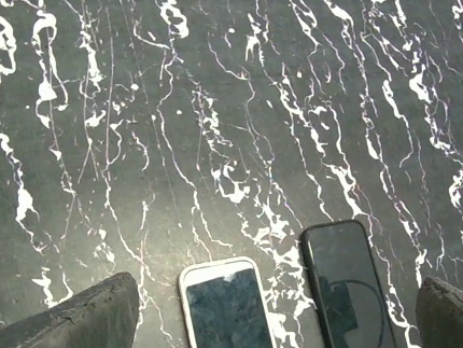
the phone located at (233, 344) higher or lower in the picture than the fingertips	Lower.
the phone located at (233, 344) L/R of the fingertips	Left.
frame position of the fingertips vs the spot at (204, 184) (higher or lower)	Lower.
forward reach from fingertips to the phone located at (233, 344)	10.8 centimetres.
